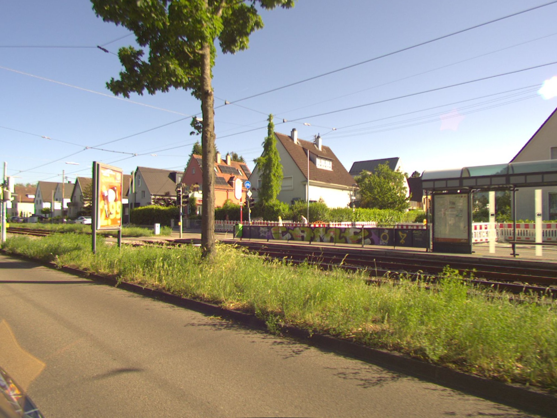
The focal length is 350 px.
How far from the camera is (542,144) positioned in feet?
78.8

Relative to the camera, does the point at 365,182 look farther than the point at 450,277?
Yes

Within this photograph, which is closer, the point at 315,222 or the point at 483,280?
the point at 483,280

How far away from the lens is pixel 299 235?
17.5m

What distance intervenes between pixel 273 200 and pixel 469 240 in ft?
69.7

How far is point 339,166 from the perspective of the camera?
4718 centimetres

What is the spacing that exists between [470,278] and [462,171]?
4257mm

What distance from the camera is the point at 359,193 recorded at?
45255mm

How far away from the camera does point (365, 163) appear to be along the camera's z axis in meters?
61.7

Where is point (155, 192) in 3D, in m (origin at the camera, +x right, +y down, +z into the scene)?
(-21.31, -2.76, 60.28)

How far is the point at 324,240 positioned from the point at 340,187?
26.0 metres

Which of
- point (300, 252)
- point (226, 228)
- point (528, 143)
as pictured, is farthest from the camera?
point (226, 228)

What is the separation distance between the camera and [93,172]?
10.0 meters

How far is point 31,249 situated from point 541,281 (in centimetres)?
1553

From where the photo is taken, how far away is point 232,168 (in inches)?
2212

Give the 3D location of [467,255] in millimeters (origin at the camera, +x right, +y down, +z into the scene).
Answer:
(6744, 1601, 12408)

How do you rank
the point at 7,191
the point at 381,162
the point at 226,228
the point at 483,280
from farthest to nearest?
the point at 381,162 → the point at 226,228 → the point at 7,191 → the point at 483,280

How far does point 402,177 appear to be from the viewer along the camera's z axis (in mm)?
48901

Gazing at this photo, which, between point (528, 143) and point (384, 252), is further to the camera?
point (528, 143)

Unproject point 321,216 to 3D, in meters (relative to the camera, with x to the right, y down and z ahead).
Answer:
(3.70, 0.60, 29.41)

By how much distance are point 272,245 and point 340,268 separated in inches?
310

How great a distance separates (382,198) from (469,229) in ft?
108

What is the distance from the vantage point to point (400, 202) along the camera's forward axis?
138 feet
